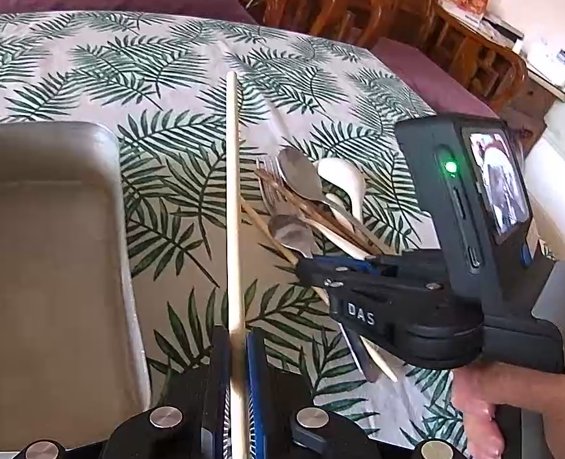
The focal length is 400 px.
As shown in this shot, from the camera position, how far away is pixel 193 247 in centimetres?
27.2

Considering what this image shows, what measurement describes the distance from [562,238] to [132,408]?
73.64 inches

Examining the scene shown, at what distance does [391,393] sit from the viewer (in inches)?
9.63

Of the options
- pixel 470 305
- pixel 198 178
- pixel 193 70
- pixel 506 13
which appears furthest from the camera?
pixel 506 13

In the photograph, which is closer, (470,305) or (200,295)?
(470,305)

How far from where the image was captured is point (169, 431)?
0.232 ft

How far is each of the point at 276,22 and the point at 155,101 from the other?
746 mm

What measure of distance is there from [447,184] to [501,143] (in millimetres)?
57

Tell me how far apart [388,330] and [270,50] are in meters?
0.54

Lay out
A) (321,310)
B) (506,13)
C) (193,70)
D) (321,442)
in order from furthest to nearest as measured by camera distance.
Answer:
(506,13) → (193,70) → (321,310) → (321,442)

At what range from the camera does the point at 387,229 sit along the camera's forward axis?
0.36 metres

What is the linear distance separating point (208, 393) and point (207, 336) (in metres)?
0.15

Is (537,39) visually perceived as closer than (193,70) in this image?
No

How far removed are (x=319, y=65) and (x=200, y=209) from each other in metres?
0.42

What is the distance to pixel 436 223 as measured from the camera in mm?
157

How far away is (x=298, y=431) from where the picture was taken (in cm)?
7.4

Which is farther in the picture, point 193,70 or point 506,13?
point 506,13

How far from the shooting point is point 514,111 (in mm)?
1426

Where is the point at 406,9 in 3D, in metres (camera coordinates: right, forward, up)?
(0.535, 1.417, 0.903)

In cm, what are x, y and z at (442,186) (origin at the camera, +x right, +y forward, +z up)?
(6.5, 15.1, 1.8)

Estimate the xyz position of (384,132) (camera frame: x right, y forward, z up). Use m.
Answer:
(0.136, 0.507, 0.127)

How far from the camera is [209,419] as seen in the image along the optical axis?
76mm

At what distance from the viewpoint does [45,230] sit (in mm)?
234
